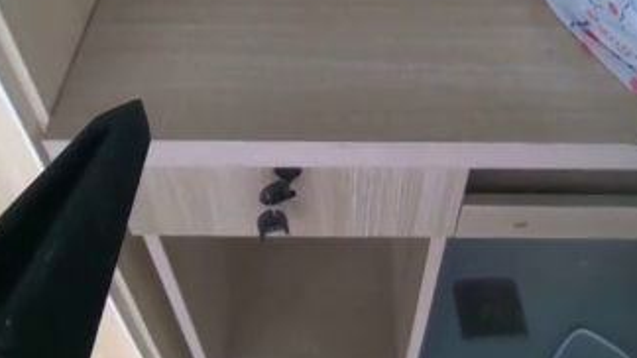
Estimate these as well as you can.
> Which is nearer to us in this shot, the spot at pixel <181, 91> or the spot at pixel <297, 311>?
spot at pixel <181, 91>
> Range to the spot at pixel <402, 146>? Give it in m. Digits only.
0.449
> Along the viewing direction, how far away is the spot at pixel <111, 237>? Give it in m. Digits only.
0.116
> Determine the distance from the spot at pixel <111, 237> to the spot at pixel <181, 91>. Give it in m. Digits only.
0.376
> camera to the spot at pixel <608, 111> distance pls
Give it in m. Digits only.
0.464
